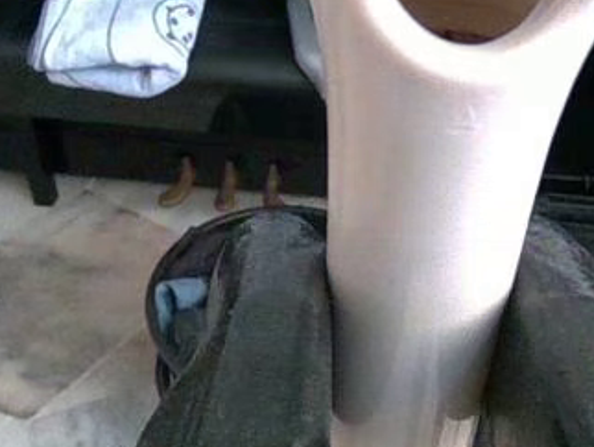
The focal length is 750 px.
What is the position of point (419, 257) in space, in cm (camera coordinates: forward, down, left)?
(7.2, 0.3, -1.2)

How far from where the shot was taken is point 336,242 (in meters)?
0.08

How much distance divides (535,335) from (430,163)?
2.1 centimetres

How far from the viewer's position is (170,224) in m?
1.24

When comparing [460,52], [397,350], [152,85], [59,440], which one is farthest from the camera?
[59,440]

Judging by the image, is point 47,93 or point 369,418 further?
point 47,93

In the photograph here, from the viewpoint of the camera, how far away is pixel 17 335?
41.80 inches

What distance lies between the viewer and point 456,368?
83 millimetres

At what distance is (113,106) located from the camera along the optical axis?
0.82m

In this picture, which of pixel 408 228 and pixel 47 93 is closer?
pixel 408 228

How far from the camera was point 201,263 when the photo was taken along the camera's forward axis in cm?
79.7

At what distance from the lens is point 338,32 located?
2.46 inches

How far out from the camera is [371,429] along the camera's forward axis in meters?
0.09

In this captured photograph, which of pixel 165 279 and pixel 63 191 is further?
pixel 63 191

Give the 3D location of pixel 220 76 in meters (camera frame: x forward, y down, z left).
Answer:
(0.765, -0.149, 0.075)

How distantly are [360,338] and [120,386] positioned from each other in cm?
97.1

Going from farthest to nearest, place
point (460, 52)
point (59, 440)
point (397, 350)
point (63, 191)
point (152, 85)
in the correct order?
point (63, 191) > point (59, 440) > point (152, 85) > point (397, 350) > point (460, 52)

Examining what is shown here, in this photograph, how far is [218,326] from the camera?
0.239ft

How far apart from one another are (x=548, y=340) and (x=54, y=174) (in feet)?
4.28

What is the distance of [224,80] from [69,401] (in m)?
0.49

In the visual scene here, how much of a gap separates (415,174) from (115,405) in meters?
0.98

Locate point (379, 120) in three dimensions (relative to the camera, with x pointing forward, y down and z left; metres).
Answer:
(0.065, -0.009, -0.007)
